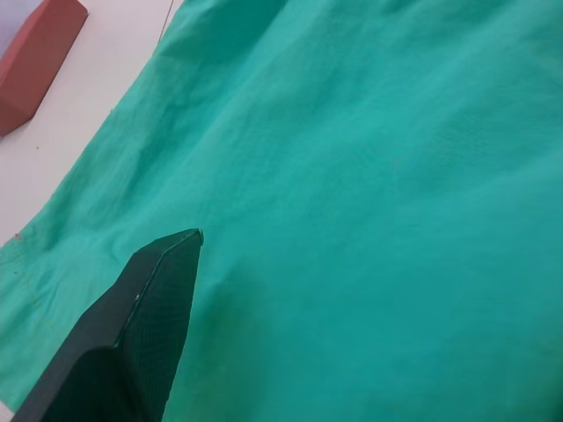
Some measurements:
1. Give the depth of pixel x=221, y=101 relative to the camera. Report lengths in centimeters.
14.3 cm
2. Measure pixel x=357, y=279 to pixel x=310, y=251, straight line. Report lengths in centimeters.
1.6 cm
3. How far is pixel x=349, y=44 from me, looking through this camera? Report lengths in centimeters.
11.4 cm
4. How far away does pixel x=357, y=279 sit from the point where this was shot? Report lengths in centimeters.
8.7 cm
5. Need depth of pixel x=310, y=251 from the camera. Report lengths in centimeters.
9.6 cm
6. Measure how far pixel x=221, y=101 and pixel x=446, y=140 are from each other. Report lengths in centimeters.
9.0 cm
